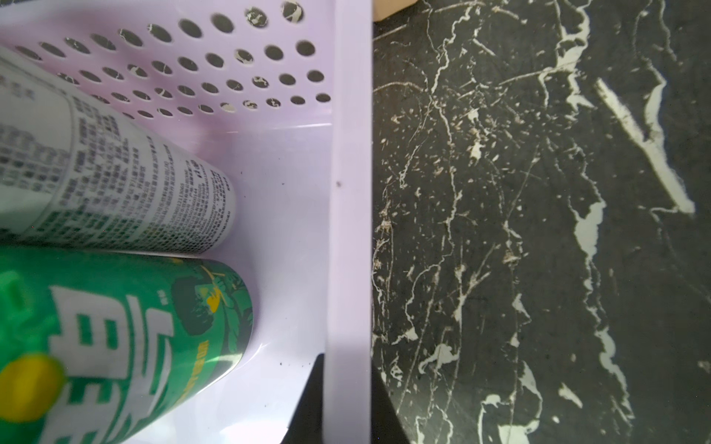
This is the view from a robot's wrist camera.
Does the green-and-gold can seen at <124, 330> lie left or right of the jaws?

left

